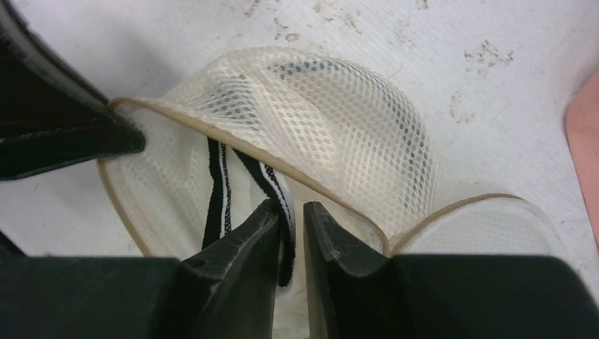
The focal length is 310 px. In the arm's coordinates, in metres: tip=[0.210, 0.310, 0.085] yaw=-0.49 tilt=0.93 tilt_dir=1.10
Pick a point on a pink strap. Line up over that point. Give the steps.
Pink strap: at (583, 109)
Where the gripper would land: (291, 206)
Gap right in the image ≈ 0.213 m
Gap up in the image ≈ 0.067 m
Image right, in the arm's axes = (cos(yaw), sin(yaw)) = (cos(-0.49), sin(-0.49)) = (0.882, -0.471)
Image up, in the arm's axes = (-sin(yaw), cos(yaw)) = (0.471, 0.882)
Move = gap right × image right + gap up × image up = 0.213 × (0.882, -0.471) + 0.067 × (0.471, 0.882) = (0.219, -0.041) m
New position = tip + move = (0.210, 0.310) + (0.219, -0.041) = (0.429, 0.269) m
Length of the move = √(0.219² + (-0.041)²) = 0.223 m
Lined up before the move (within 0.02 m)? 0.223 ≥ 0.02, so no
